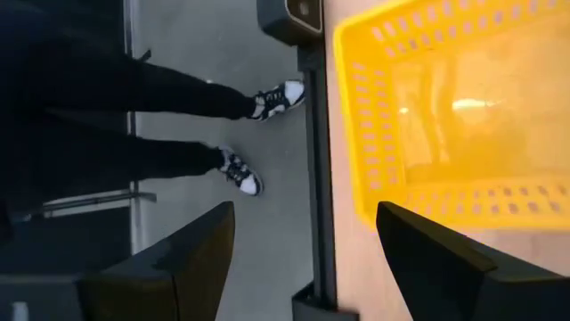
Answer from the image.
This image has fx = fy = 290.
<question>whats the distance gripper tips -> the yellow basket at (454, 66)
a) 0.21 m
b) 0.14 m</question>
<answer>b) 0.14 m</answer>
